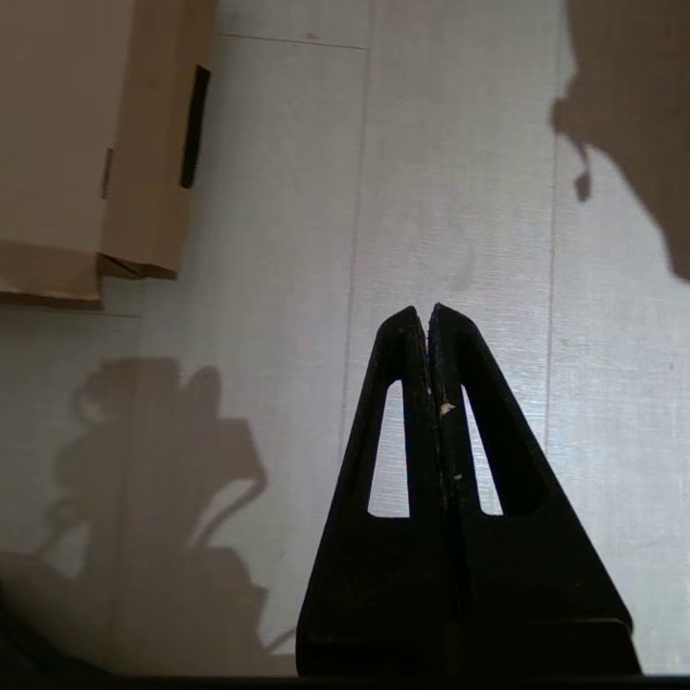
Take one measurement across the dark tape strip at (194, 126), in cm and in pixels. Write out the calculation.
Real size ≈ 11.7 cm
Endpoints: (185, 188), (203, 66)
Size in the image = √((203 − 185)² + (188 − 66)²) = 123 px
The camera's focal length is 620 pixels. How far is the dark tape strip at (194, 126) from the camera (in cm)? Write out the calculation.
Depth = focal length × real size ÷ size in the image = 620 × 11.7 ÷ 123 = 59.0 cm
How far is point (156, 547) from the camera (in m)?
0.597
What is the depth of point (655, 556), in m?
0.632
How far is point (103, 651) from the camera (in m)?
0.583
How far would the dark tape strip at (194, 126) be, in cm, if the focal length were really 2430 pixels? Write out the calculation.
Depth = focal length × real size ÷ size in the image = 2430 × 11.7 ÷ 123 = 231.1 cm
